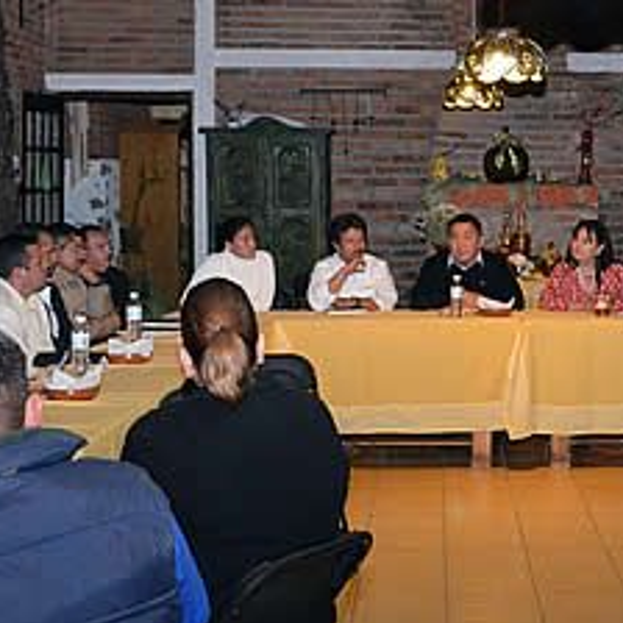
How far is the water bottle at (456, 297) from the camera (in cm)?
855.5
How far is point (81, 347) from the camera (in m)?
5.699
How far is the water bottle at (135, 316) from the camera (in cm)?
695.3
